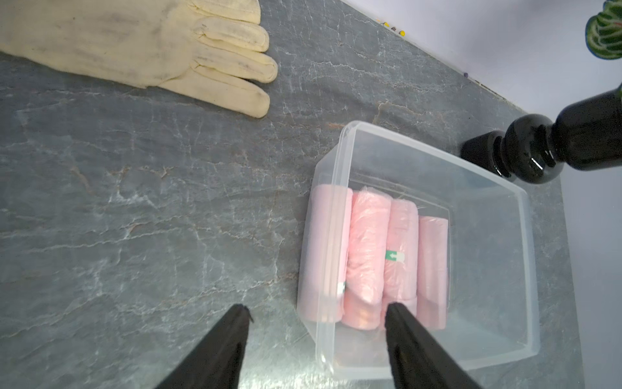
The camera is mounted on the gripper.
Which is closest to the camera between the surface at [191, 94] and the surface at [451, 73]? Tell me briefly.
That would be the surface at [191, 94].

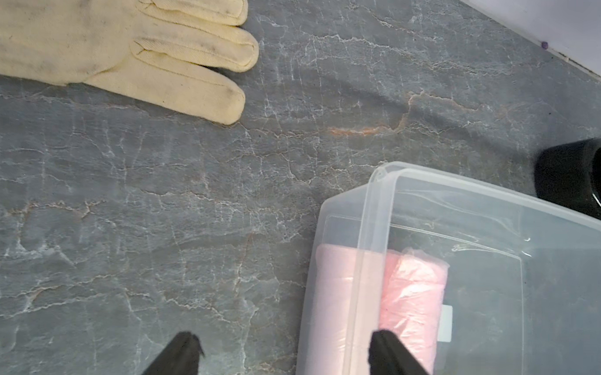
Which is closest to the camera between the surface at [557, 143] and the surface at [136, 210]? Tell me briefly.
That would be the surface at [136, 210].

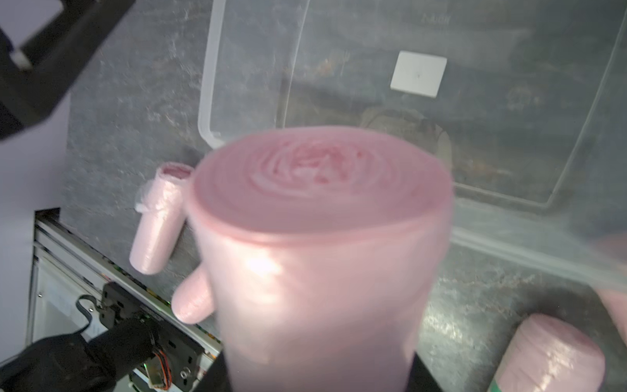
Which is closest to the camera between the surface at [513, 104] and the surface at [347, 60]? Tell me briefly.
That would be the surface at [513, 104].

